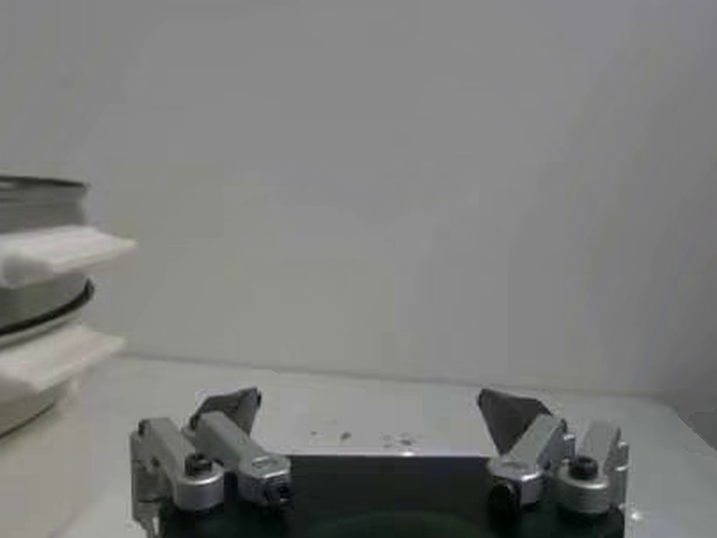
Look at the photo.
[request] How far is the spot at [386, 39] from where the picture was taken?
[reply] Depth: 24.0 inches.
[request] How far is the spot at [664, 68] from where the picture was taken?
[reply] Depth: 23.0 inches.
[request] How far is the spot at [315, 167] from where the picture was taken?
[reply] Depth: 25.3 inches.
[request] How far is the spot at [16, 533] from where the picture was taken?
[reply] Depth: 12.8 inches.
[request] How far is the spot at [89, 27] from where the picture was taken?
[reply] Depth: 25.4 inches.
[request] How far is the spot at [169, 130] from where the picture was taken?
[reply] Depth: 25.8 inches.
[request] If I'm looking through this camera, how far away is the spot at [529, 171]?
[reply] The spot at [529, 171] sits about 24.3 inches away.
[request] In the actual world, the spot at [664, 68] is how far from the spot at [16, 533]?
[reply] Roughly 26.2 inches.
